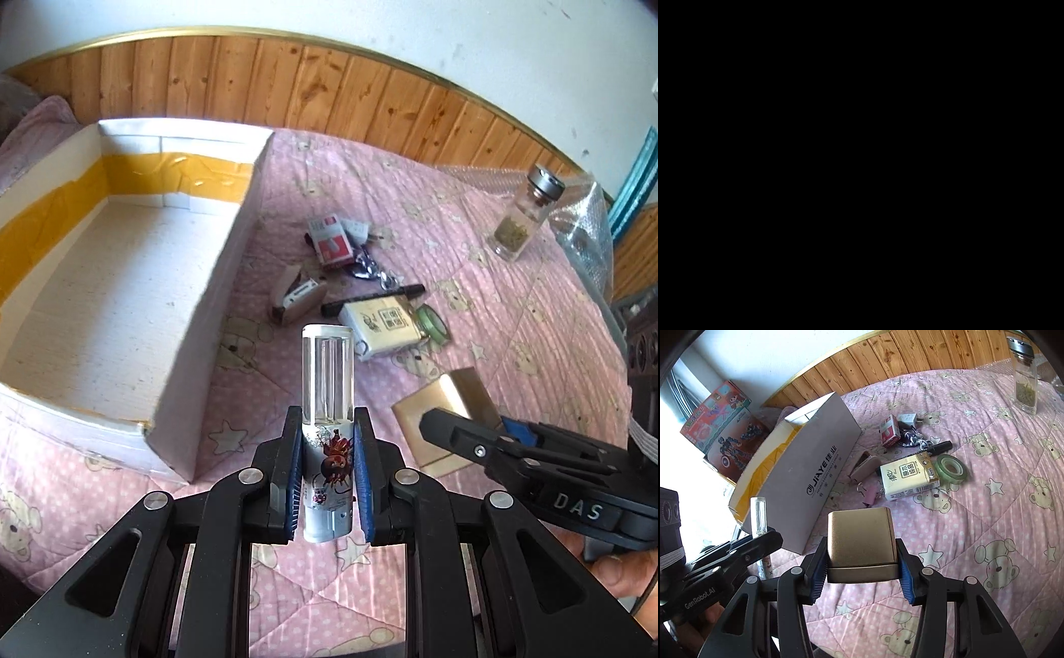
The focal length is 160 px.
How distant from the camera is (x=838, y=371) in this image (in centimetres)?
49.2

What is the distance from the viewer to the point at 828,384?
1.852 ft

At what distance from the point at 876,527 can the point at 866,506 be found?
12.6 centimetres

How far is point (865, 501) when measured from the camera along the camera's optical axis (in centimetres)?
21.9

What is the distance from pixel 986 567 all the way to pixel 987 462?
0.480ft

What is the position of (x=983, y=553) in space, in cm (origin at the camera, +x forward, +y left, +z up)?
(12.6, -13.4, -5.8)

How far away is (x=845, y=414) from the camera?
0.29 meters

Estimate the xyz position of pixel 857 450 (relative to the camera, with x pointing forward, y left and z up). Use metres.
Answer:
(0.317, 0.009, 0.107)

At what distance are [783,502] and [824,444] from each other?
125 mm

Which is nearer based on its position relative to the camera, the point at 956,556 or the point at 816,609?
the point at 956,556

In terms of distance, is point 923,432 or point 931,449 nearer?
point 931,449

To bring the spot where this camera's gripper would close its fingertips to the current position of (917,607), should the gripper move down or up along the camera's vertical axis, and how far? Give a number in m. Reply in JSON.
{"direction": "down", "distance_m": 0.080}

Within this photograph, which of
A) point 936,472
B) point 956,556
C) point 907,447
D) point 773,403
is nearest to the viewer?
point 956,556

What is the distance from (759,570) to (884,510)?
131 millimetres

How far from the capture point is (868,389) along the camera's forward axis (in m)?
0.50

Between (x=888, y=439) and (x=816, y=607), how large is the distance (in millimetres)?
298

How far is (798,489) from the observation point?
0.23 meters

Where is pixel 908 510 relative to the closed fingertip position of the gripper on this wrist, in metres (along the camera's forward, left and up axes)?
(0.070, -0.060, 0.024)

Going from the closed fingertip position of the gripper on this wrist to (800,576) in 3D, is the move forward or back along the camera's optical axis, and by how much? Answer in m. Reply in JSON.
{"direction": "back", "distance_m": 0.058}

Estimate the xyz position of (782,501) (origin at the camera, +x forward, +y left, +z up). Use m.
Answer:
(0.205, 0.115, -0.001)

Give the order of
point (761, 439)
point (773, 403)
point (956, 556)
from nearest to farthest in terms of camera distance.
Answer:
point (956, 556) → point (773, 403) → point (761, 439)

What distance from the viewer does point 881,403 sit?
0.39m

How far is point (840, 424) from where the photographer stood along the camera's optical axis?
0.29 metres

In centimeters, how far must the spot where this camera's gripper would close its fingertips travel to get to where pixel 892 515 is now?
8.8

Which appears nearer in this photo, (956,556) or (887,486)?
(956,556)

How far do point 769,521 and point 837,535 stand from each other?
142mm

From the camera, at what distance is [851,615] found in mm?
158
